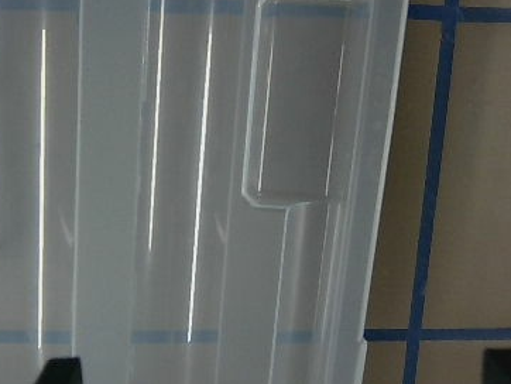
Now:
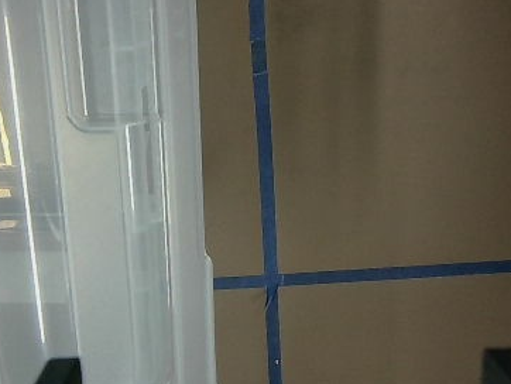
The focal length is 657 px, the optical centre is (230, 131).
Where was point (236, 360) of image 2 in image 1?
out of view
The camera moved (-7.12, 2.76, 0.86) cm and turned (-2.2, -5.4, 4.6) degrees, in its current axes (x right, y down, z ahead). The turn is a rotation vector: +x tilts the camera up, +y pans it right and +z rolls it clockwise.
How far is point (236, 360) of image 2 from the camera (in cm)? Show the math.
Same point in image 1: out of view, so can't triangulate
Depth by eye ≈ 50.3 cm
